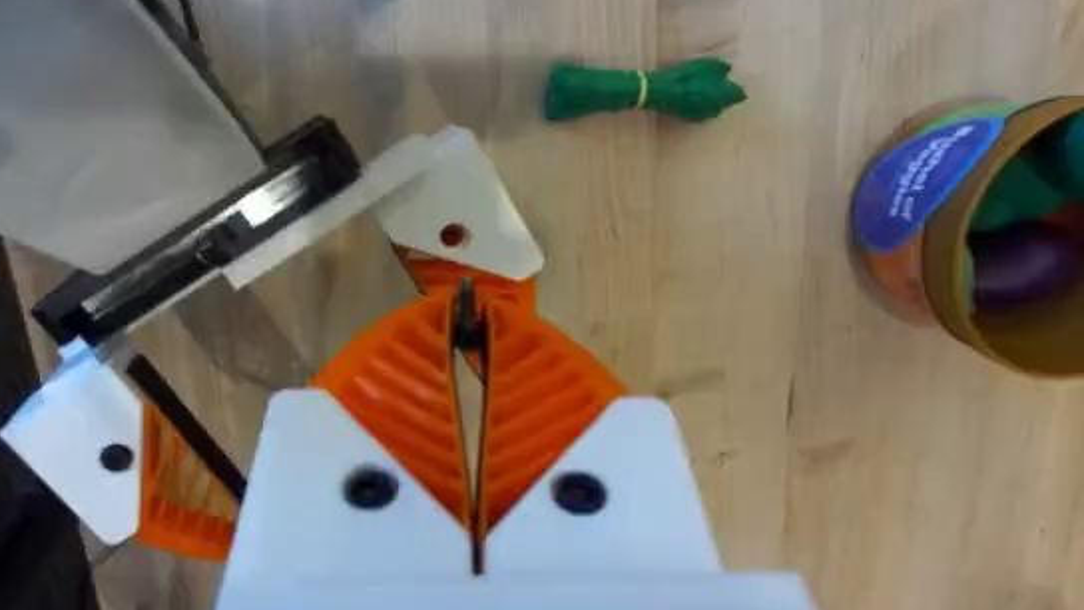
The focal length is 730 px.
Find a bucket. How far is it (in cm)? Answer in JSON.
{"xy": [927, 178], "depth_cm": 36.8}
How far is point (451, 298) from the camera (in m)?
0.190
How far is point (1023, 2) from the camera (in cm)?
40.8
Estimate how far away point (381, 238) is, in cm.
41.3
